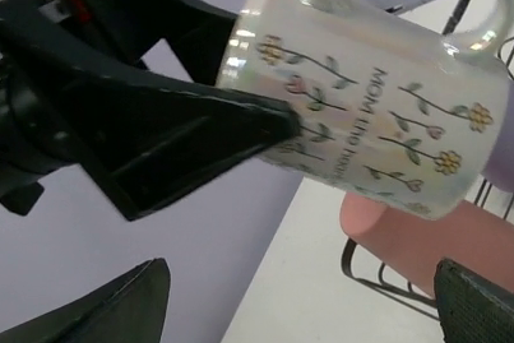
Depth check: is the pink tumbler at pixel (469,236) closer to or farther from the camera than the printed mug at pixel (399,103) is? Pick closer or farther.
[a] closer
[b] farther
b
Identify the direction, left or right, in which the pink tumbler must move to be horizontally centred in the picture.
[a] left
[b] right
a
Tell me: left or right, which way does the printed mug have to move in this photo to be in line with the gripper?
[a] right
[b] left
b
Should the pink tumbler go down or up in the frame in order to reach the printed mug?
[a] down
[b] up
b
